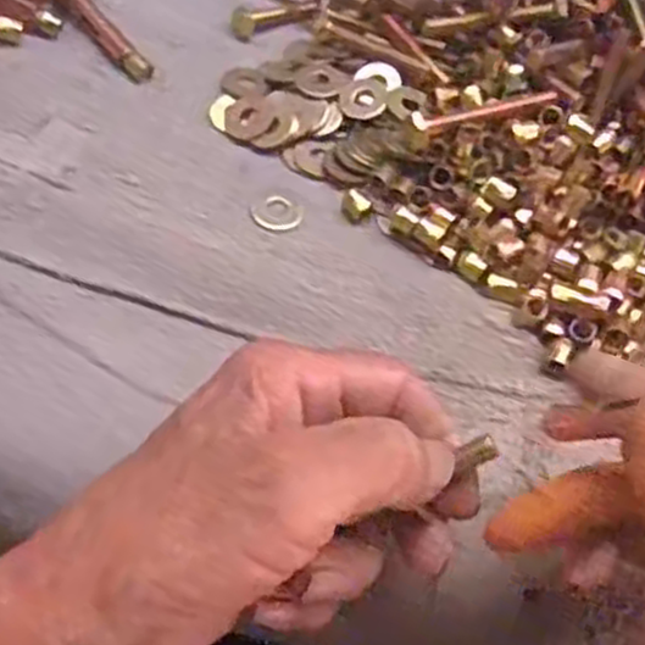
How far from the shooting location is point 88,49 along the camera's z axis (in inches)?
14.68

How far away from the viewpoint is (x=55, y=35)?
373 millimetres

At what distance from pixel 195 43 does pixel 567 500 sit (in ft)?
0.837

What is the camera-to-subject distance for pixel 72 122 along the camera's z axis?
0.351 meters

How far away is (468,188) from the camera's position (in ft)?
1.112

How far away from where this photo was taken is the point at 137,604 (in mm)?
200

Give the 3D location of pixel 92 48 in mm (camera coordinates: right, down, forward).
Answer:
(-100, -119, 374)

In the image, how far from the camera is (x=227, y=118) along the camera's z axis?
36.3 centimetres

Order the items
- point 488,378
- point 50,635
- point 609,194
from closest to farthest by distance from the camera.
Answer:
point 50,635 → point 488,378 → point 609,194

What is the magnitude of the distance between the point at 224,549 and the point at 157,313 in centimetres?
13.1

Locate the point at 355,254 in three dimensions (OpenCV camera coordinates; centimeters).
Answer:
(1.2, -2.6, 33.7)

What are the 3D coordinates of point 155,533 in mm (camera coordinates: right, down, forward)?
(-37, 47, 199)

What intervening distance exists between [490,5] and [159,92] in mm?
144

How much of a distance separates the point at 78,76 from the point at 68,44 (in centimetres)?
1.9

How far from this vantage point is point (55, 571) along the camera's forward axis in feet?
0.661

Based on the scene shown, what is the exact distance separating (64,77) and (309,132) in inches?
4.18

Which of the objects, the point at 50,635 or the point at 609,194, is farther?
the point at 609,194

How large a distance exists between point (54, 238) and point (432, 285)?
140 millimetres

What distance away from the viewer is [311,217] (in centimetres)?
34.5

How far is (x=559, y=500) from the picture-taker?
24.6cm

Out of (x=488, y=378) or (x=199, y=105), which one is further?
(x=199, y=105)

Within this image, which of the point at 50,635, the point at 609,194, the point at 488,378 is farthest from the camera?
the point at 609,194

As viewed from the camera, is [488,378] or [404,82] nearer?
[488,378]
